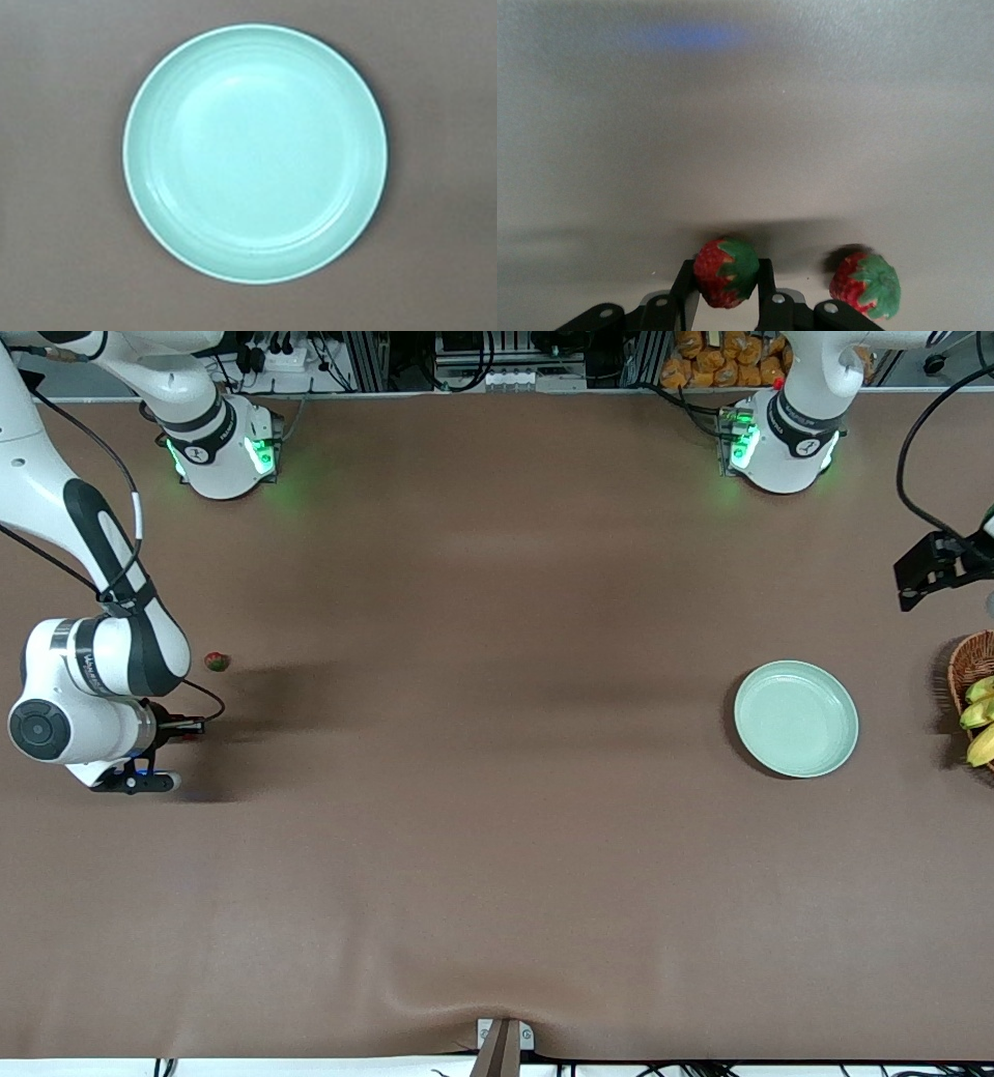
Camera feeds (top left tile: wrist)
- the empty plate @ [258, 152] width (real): 20.1 centimetres
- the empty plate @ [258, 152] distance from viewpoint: 59.2 centimetres
